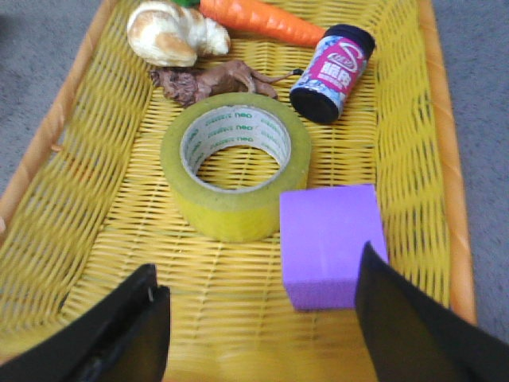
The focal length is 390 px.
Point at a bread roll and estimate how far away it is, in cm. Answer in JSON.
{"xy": [176, 33], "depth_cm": 32.8}
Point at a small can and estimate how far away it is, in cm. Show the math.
Location: (334, 72)
Endpoints: (307, 119), (355, 26)
Apparent span = sqrt((355 - 307)^2 + (119 - 26)^2) = 105 px
Physical span ≈ 8.9 cm
Distance = focal length * physical span / apparent span = 390 * 8.9 / 105 = 33.1 cm
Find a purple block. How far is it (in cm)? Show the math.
Location: (332, 243)
Endpoints: (330, 187), (338, 308)
Apparent span = sqrt((338 - 330)^2 + (308 - 187)^2) = 121 px
Physical span ≈ 7.5 cm
Distance = focal length * physical span / apparent span = 390 * 7.5 / 121 = 24.2 cm
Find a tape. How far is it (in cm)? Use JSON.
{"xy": [237, 165], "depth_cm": 33.9}
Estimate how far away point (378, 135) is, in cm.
34.1
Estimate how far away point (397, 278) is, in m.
0.096
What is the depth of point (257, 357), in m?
0.221
